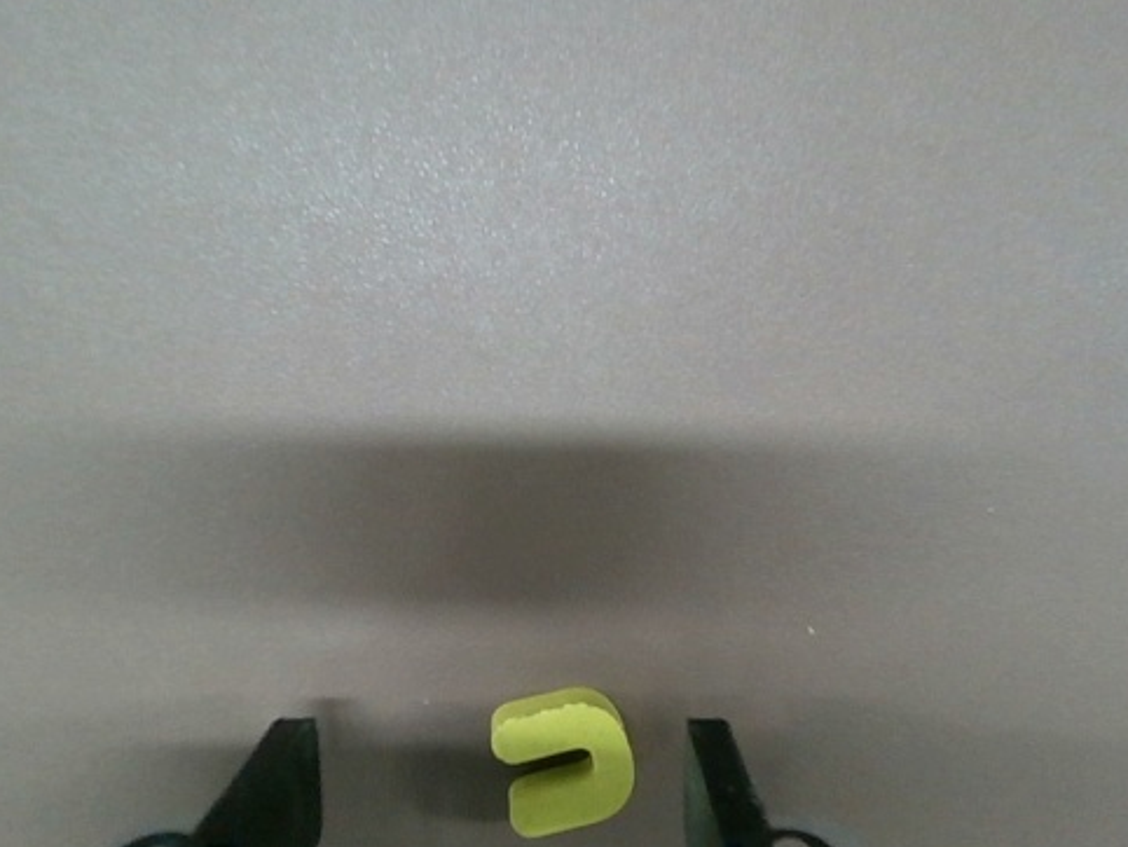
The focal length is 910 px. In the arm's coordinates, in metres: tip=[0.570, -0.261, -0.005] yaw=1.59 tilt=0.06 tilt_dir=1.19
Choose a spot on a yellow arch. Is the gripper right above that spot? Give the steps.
Yellow arch: at (565, 759)
Going straight down, the gripper lands at: (500, 758)
Error right in the picture ≈ 0.012 m
Error up in the picture ≈ -0.002 m
Picture right, in the arm's axes = (cos(yaw), sin(yaw)) = (cos(1.59), sin(1.59)) = (-0.019, 1.000)
Picture up, in the arm's axes = (-sin(yaw), cos(yaw)) = (-1.000, -0.019)
Move = error right × picture right + error up × picture up = 0.012 × (-0.019, 1.000) + (-0.002) × (-1.000, -0.019) = (0.002, 0.012) m
Target = tip + move = (0.570, -0.261) + (0.002, 0.012) = (0.572, -0.249) m
Length of the move = √(0.002² + 0.012²) = 0.012 m
Lined up (within 0.02 m)? 0.012 < 0.02, so yes
